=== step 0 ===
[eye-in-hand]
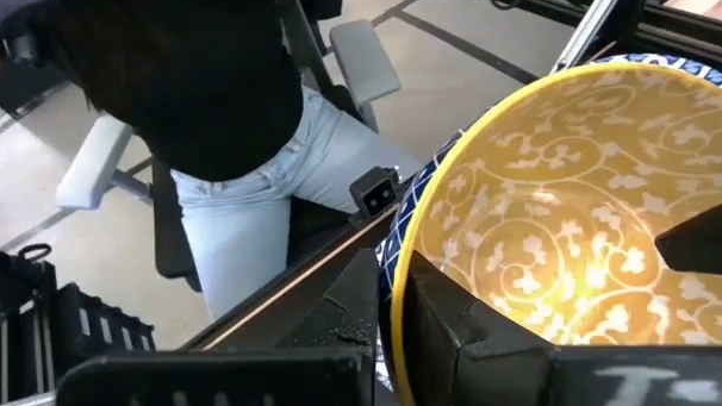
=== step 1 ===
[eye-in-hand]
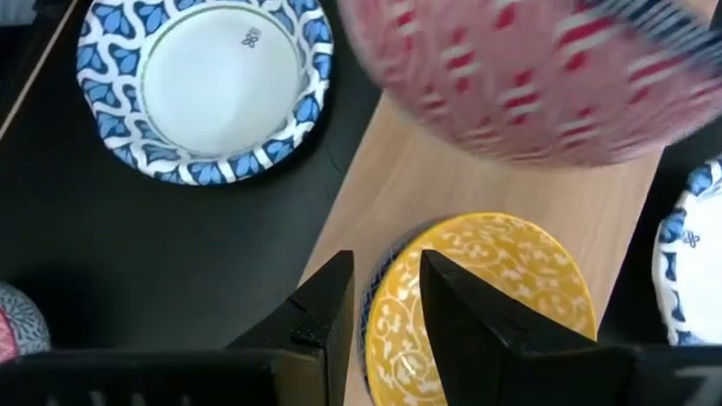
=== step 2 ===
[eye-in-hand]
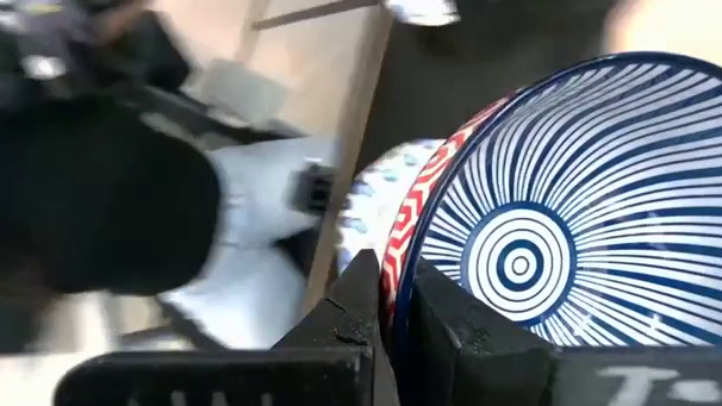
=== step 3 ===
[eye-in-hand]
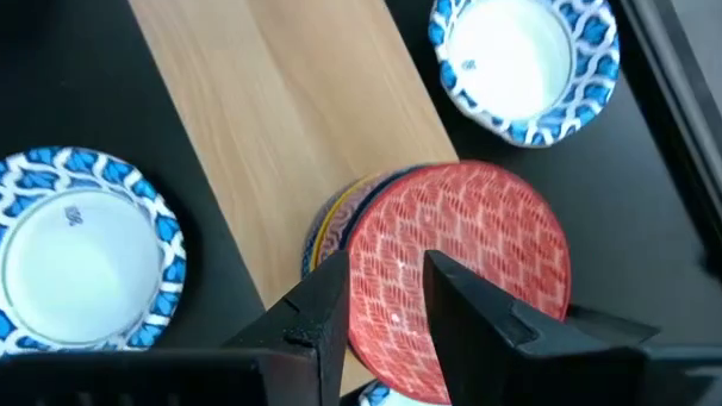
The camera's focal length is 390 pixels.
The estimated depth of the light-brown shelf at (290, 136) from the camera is 318 millimetres.
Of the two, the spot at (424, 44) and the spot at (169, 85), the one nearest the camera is the spot at (169, 85).
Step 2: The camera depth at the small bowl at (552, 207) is 139 millimetres.
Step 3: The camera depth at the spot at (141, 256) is 330 millimetres.
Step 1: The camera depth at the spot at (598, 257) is 262 millimetres.
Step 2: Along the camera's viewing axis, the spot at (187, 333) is 893 millimetres out.
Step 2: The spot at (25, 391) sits 2206 millimetres from the camera.
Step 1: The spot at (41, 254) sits 303 millimetres from the camera.
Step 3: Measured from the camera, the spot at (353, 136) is 324 millimetres away.
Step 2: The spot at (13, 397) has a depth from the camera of 2253 millimetres.
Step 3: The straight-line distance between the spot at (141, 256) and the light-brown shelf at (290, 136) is 165 millimetres.
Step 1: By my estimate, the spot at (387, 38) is 102 millimetres from the camera.
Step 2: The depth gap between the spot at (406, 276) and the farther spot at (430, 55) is 368 millimetres.
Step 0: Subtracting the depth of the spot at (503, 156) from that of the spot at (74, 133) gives 2249 millimetres.
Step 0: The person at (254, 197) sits 773 millimetres from the camera.
